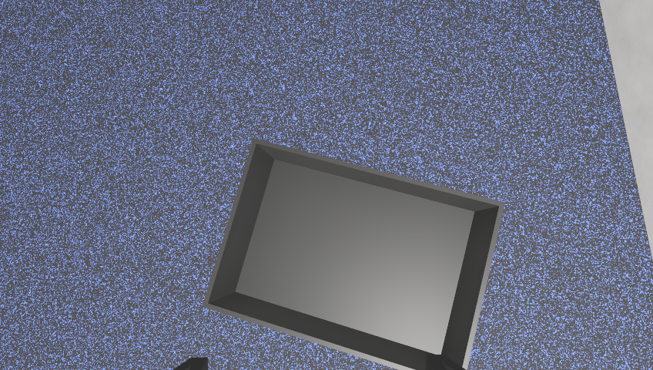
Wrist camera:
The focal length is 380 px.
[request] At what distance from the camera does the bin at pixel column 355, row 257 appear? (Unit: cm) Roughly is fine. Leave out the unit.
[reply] 37
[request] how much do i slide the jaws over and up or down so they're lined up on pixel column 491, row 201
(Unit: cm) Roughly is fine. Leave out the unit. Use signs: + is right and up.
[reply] [14, 0]
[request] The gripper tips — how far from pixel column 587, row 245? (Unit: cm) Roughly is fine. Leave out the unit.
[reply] 35
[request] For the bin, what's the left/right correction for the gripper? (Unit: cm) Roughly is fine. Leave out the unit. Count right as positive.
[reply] 4
